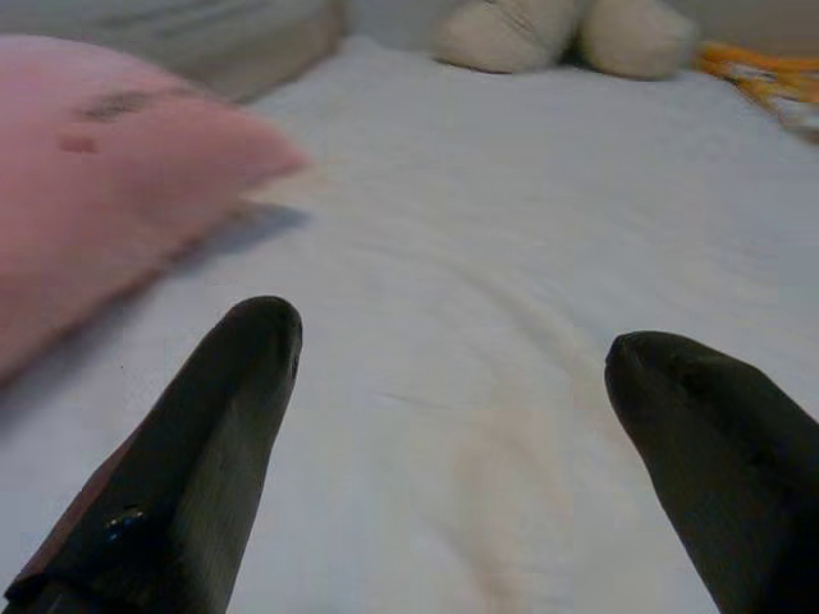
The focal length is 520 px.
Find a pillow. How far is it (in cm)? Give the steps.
Location: (504, 35)
Endpoints: (437, 36), (571, 36)
Span in the image = 571 - 437 = 134 px
True span ≈ 24.9 cm
Distance = focal length × true span / span in the image = 520 × 24.9 / 134 = 96.6 cm
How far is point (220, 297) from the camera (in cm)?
35.6
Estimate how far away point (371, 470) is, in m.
0.252
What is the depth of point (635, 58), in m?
0.917
